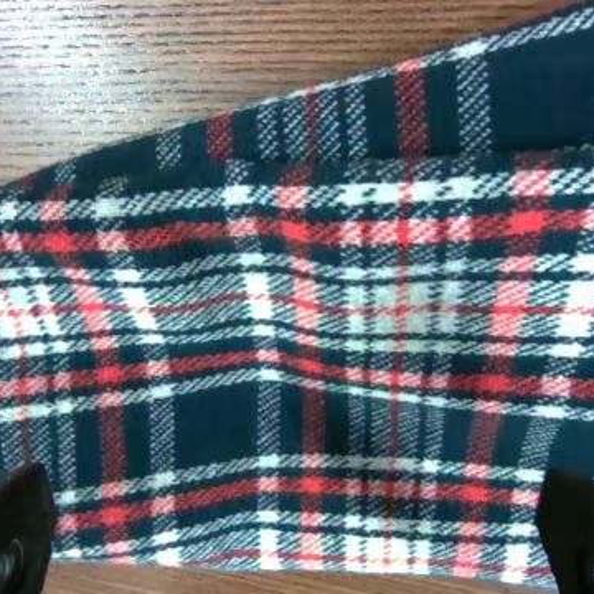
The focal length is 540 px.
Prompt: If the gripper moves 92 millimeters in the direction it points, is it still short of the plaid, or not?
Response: No.

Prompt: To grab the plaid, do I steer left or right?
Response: Right.

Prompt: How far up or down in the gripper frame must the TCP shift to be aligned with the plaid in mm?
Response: 24 millimeters up.

